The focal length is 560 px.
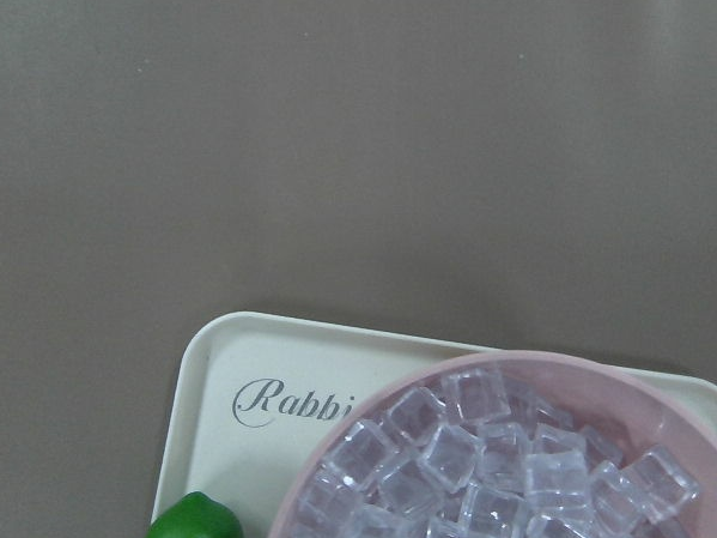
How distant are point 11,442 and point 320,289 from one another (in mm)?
196

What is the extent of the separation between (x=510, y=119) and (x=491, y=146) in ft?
0.067

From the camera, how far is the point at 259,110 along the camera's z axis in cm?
33.4

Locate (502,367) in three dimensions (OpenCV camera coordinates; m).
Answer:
(0.061, 0.042, 0.238)

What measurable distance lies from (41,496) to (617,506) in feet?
0.985

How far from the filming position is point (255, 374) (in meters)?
0.315

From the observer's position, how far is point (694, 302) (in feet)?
1.043

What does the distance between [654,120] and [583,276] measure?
0.103m

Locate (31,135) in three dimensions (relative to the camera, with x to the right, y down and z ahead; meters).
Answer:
(-0.198, -0.080, 0.335)

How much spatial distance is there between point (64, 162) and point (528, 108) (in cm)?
28.0

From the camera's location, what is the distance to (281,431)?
31.1 cm

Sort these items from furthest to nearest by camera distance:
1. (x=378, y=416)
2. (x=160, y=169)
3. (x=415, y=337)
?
(x=160, y=169) > (x=415, y=337) > (x=378, y=416)

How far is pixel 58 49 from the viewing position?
34.0cm

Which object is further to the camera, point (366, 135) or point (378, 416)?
point (366, 135)

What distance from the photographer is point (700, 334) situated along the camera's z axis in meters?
0.316

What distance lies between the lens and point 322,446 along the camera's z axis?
0.704 ft

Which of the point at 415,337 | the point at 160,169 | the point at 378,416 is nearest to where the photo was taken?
the point at 378,416

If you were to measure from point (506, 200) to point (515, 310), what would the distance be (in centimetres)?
6.4

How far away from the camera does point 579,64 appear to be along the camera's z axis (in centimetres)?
33.4

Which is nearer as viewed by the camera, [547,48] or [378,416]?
[378,416]

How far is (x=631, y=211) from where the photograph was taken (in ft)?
1.063

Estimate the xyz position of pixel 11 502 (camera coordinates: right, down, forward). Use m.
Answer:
(-0.196, 0.132, 0.312)

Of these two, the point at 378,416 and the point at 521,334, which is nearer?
the point at 378,416
